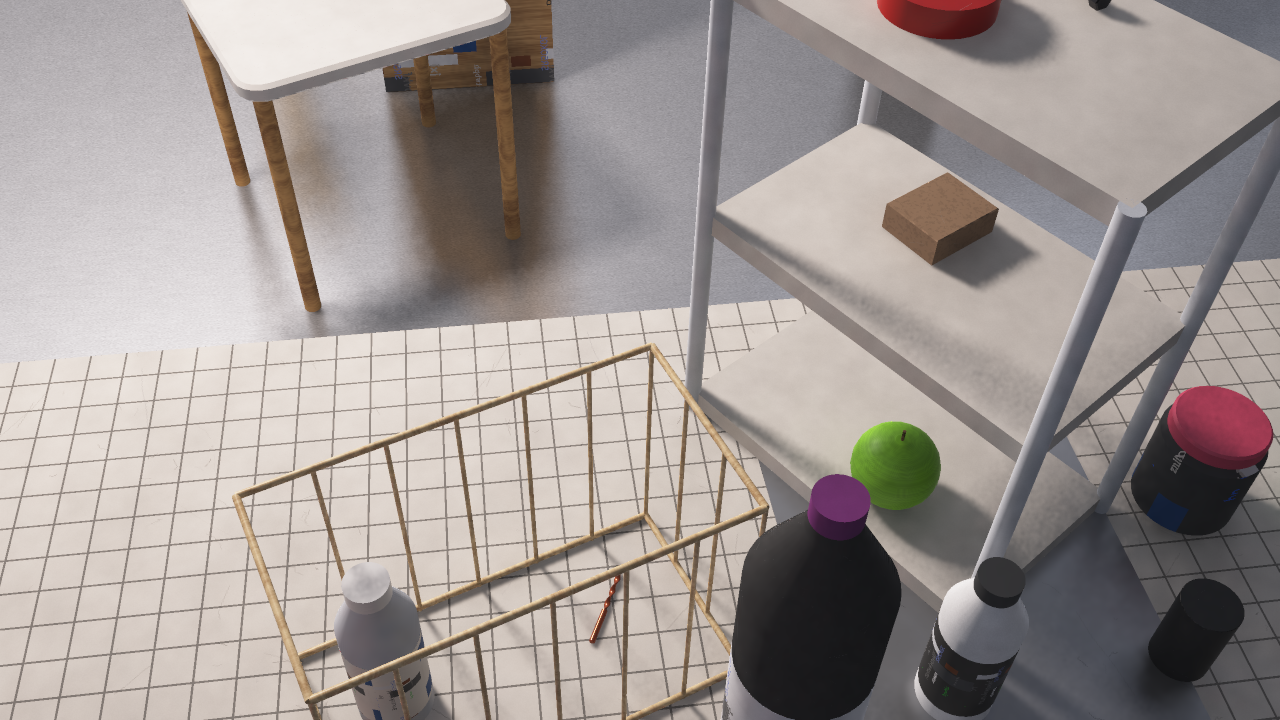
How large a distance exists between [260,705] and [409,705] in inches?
4.60

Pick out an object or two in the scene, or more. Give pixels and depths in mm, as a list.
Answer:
- bottle (380, 639): 787 mm

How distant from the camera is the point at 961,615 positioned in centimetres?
80.7

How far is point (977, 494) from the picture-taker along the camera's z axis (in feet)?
3.267

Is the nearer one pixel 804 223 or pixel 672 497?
pixel 804 223

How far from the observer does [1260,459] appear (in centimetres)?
93.4

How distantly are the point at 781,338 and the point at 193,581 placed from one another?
1.729ft

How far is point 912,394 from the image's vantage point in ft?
3.499

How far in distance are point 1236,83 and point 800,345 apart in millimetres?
468

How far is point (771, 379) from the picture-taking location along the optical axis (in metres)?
1.075

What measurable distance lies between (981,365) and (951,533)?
0.654ft

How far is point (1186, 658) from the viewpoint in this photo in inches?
34.88

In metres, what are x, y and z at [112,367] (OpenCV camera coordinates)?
(-0.464, 0.007, 1.095)

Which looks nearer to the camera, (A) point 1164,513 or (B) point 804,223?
(B) point 804,223

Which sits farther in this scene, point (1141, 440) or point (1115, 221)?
point (1141, 440)

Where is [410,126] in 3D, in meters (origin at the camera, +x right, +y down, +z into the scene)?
(-0.456, -0.464, 2.478)

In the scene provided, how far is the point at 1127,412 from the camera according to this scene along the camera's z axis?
108.2cm

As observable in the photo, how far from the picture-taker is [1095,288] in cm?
66.0
